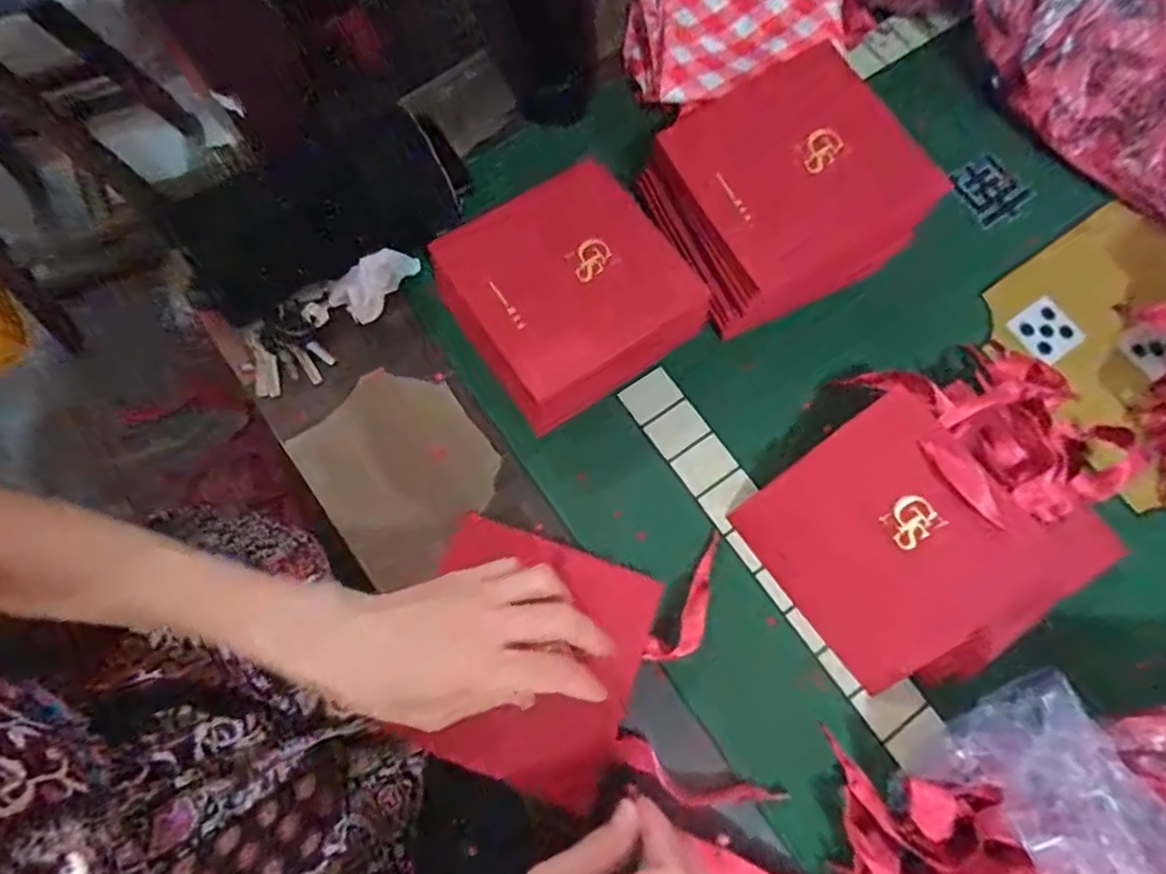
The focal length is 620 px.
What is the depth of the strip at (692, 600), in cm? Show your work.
Edge pixels: (720, 534), (646, 661)
Actual size ≈ 9.3 cm
Apparent size = √((720 − 646)² + (661 − 534)²) = 147 px
Distance from the camera = focal length × actual size ÷ apparent size = 620 × 9.3 ÷ 147 = 39.2 cm
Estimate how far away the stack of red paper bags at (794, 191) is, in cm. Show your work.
Edge pixels: (678, 252), (899, 121)
Actual size ≈ 17.8 cm
Apparent size = √((899 − 678)² + (252 − 121)²) = 257 px
Distance from the camera = focal length × actual size ÷ apparent size = 620 × 17.8 ÷ 257 = 42.9 cm
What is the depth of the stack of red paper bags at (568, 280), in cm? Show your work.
Edge pixels: (473, 347), (655, 226)
Actual size ≈ 15.5 cm
Apparent size = √((655 − 473)² + (347 − 226)²) = 219 px
Distance from the camera = focal length × actual size ÷ apparent size = 620 × 15.5 ÷ 219 = 43.9 cm
